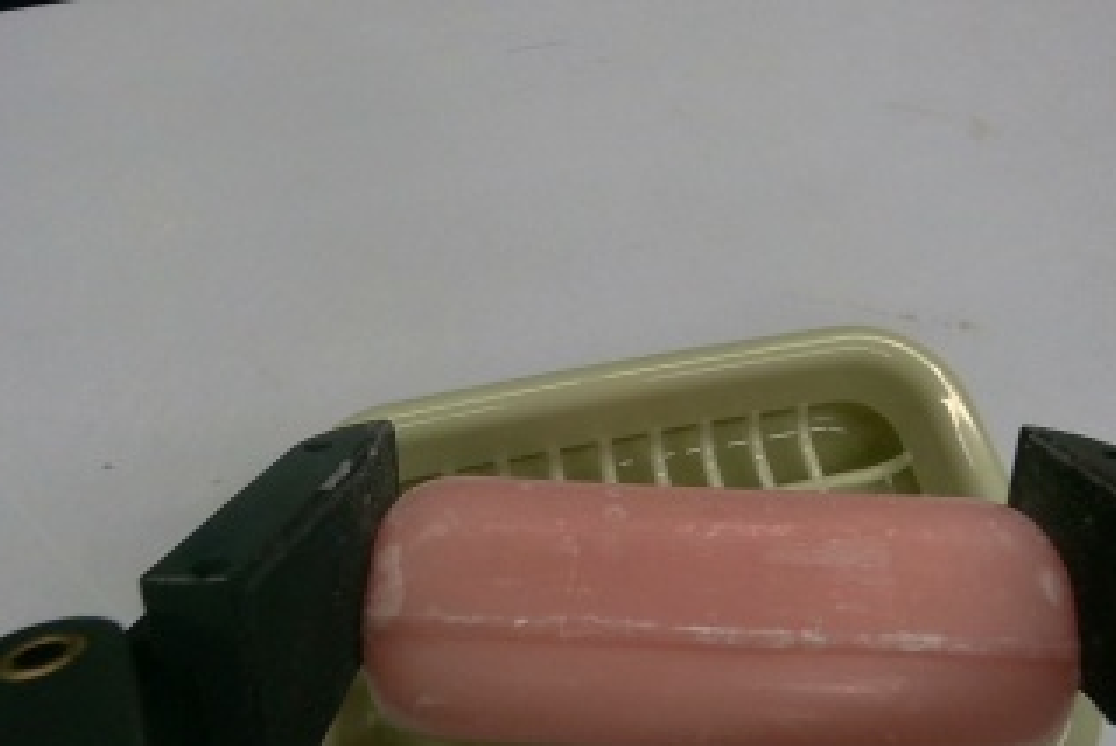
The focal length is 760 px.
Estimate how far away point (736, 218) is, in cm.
19.6
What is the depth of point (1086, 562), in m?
0.08
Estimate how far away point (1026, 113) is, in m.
0.22
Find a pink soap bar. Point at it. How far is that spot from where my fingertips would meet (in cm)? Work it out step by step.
Where the fingertips would meet: at (691, 471), depth ≈ 11.4 cm
Pink soap bar: at (603, 618), depth ≈ 7.6 cm
Ahead = object depth − fingertip depth = 7.6 − 11.4 = -3.8 cm
Right of the fingertips ≈ -1.2 cm
Down from the fingertips ≈ 1.2 cm
Distance = √(ahead² + right² + down²) = √((-3.8)² + (-1.2)² + 1.2²) = 4.2 cm
